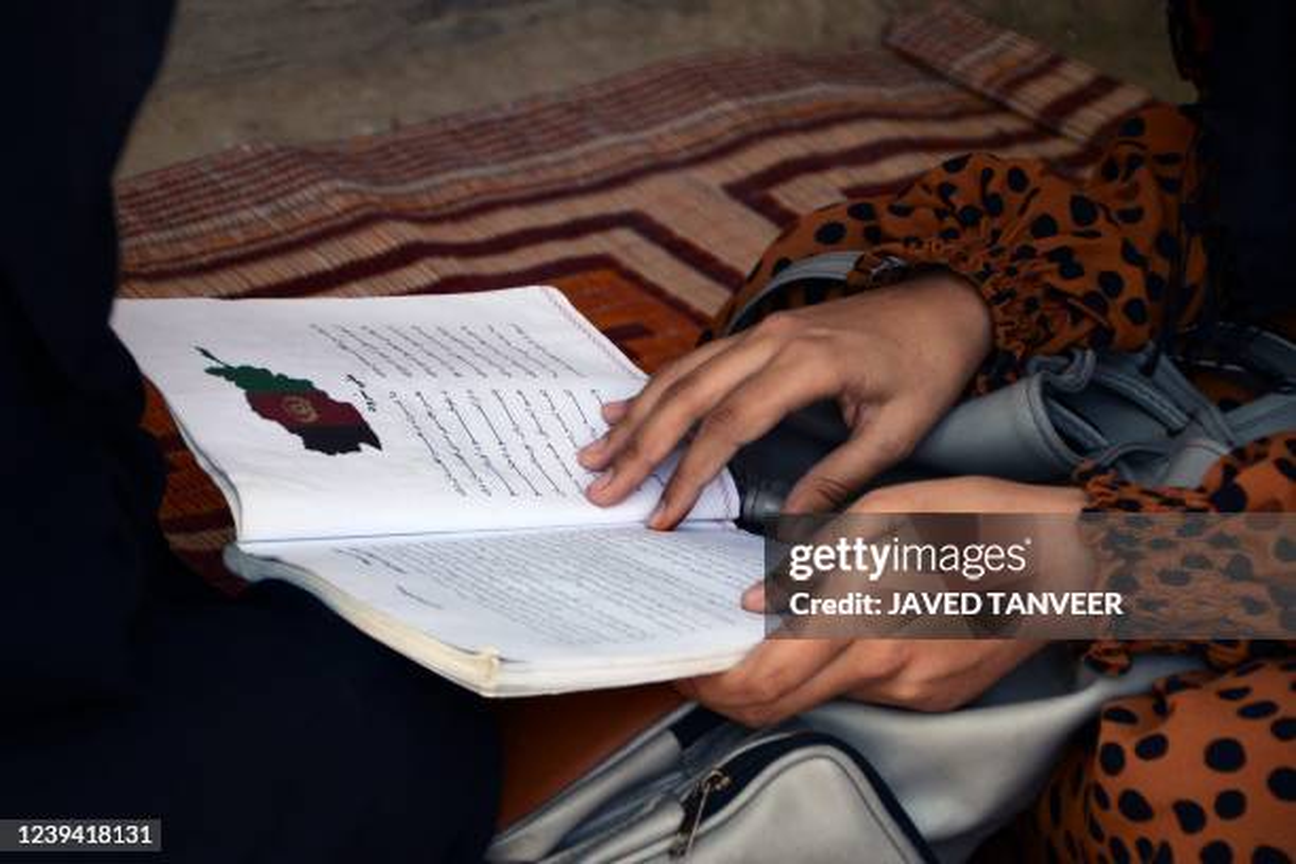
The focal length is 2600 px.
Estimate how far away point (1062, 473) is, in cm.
130.1
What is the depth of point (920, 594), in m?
1.17
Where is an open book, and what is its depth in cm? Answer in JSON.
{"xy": [450, 486], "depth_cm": 116.9}
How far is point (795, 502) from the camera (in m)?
1.25
